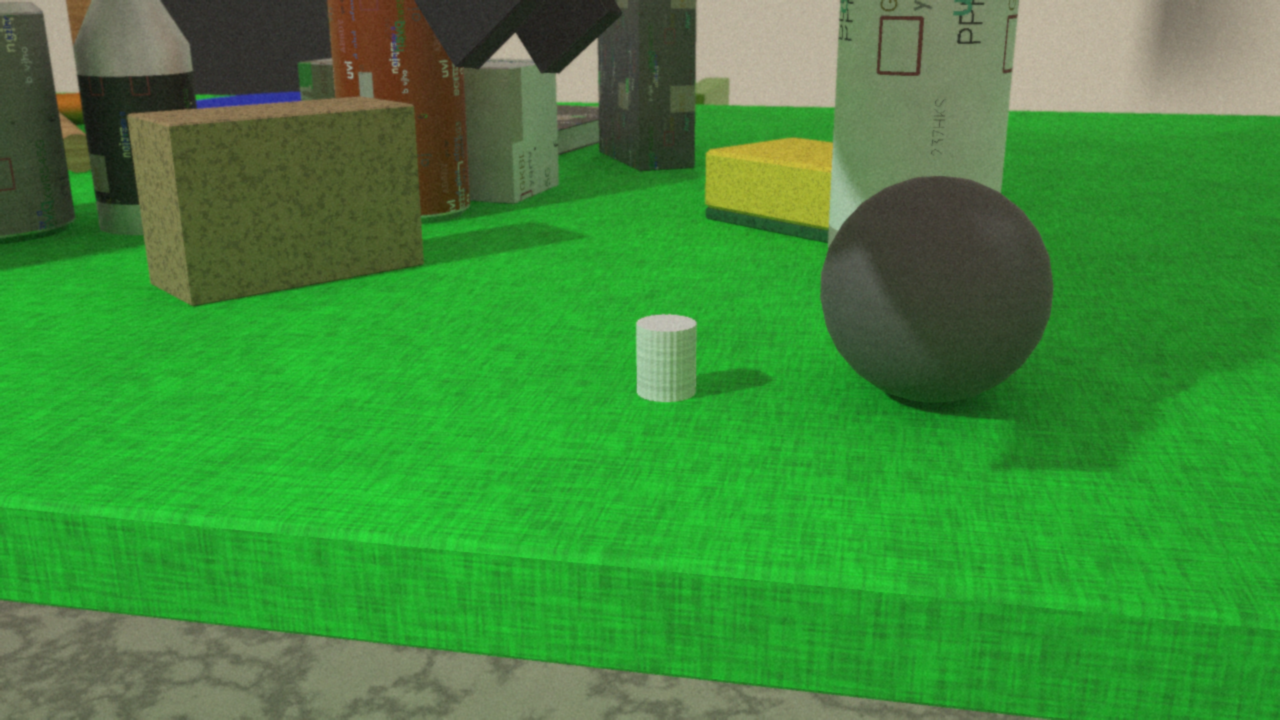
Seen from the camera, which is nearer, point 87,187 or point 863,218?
point 863,218

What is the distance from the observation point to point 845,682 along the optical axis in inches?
10.07

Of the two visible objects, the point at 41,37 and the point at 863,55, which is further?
the point at 41,37

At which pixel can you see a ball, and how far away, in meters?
(936, 289), 0.313 meters

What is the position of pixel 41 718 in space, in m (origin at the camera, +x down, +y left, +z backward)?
(0.482, 0.805, -1.566)

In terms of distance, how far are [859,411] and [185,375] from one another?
214 mm

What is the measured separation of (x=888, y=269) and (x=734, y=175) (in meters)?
0.28

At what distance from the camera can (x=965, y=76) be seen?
415mm

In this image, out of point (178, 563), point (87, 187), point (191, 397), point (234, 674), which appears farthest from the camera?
point (234, 674)

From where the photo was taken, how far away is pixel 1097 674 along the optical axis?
0.24m

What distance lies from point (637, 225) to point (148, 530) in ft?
1.16

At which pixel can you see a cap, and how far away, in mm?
(666, 358), 347 mm

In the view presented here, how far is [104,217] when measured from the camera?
581 mm

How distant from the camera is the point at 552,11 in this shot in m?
0.24

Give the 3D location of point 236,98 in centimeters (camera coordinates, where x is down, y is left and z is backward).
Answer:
(-24.1, 37.3, -107.5)

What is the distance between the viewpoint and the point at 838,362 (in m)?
0.39

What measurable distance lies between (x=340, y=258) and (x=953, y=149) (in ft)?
0.82

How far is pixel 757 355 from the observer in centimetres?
39.4

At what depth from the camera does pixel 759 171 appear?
57.6 centimetres
